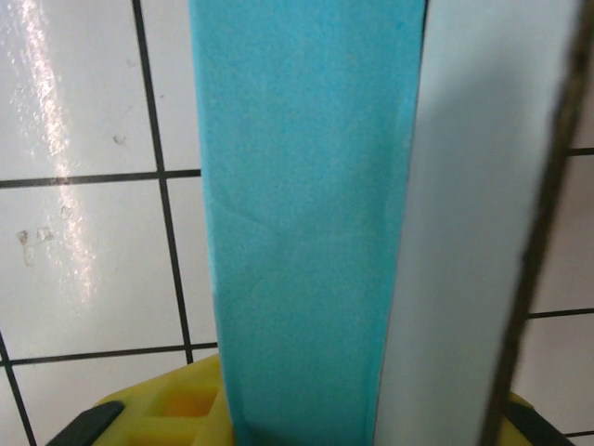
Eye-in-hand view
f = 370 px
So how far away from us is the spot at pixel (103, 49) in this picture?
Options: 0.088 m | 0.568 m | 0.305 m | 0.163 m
0.163 m

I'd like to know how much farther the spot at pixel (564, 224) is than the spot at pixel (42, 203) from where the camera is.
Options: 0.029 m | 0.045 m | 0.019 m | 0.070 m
0.029 m

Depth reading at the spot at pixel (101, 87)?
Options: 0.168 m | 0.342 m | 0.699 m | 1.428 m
0.168 m

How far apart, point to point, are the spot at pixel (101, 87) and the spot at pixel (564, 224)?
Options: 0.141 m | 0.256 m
0.256 m

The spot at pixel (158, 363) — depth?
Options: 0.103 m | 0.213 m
0.213 m

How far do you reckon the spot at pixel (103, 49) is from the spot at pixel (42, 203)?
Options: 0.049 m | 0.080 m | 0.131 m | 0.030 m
0.080 m

